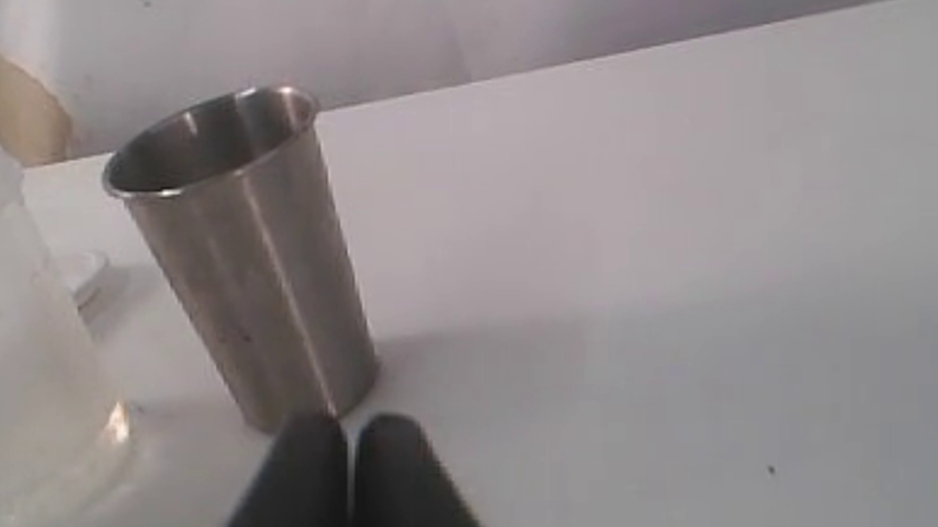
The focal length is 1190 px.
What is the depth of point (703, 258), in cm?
50.0
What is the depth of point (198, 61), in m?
0.869
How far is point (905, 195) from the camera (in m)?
0.494
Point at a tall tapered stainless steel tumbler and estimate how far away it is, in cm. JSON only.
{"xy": [249, 256], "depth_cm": 43.6}
